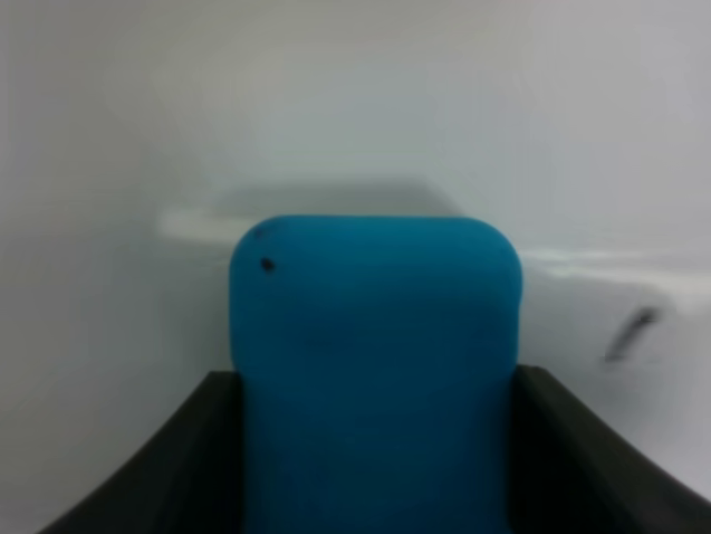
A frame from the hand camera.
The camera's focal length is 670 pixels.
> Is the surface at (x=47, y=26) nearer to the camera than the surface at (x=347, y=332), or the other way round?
surface at (x=347, y=332)
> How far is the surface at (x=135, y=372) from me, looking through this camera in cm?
13.8
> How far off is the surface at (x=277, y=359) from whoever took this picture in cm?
11.0
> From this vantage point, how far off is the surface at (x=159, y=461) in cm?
8.7
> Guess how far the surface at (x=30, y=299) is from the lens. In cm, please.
13.9
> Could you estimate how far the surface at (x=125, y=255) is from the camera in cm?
13.9
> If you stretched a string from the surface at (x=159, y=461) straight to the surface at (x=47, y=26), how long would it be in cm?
10.3
